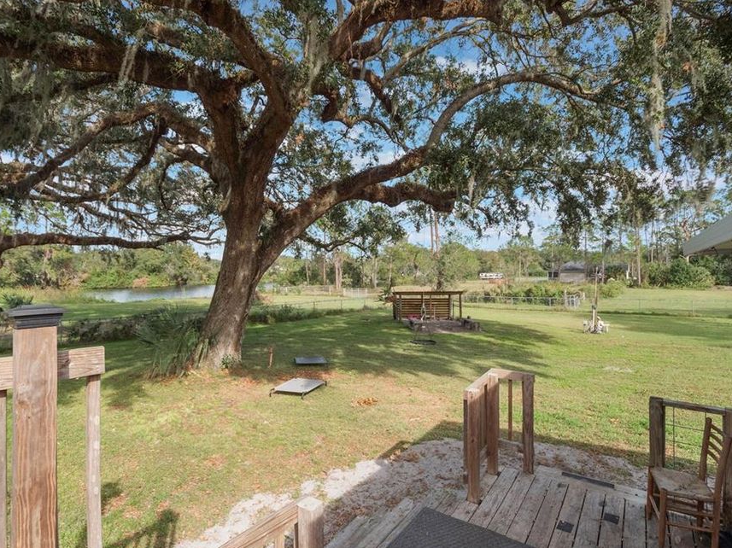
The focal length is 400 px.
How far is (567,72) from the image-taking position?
6.95m

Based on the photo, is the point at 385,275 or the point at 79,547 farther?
the point at 385,275

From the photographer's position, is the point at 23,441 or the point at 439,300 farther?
the point at 439,300

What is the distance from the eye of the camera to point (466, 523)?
2888 mm

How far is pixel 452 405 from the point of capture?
612cm

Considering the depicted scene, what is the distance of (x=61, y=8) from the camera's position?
4324 mm

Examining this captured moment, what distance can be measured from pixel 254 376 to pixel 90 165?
535 centimetres

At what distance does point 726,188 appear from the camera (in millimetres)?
6388

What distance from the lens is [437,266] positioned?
22.8 m

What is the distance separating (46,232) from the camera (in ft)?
41.4

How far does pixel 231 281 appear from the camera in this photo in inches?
292

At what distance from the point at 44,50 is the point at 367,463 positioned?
239 inches

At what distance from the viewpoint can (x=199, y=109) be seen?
8290 millimetres

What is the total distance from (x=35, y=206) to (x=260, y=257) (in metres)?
8.51

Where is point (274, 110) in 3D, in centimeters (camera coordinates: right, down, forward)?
(-144, -257, 619)

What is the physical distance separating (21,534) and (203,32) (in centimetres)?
607

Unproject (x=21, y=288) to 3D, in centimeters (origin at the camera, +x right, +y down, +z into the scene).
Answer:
(-2397, 104, 2703)

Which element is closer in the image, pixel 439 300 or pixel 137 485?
pixel 137 485

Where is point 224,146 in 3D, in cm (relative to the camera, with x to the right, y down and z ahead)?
(-254, -228, 700)

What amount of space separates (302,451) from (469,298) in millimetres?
22119

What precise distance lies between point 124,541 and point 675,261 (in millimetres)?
43006

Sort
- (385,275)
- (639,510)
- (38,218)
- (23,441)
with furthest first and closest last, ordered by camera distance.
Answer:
(385,275) > (38,218) > (639,510) > (23,441)

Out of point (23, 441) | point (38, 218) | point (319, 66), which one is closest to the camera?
point (23, 441)
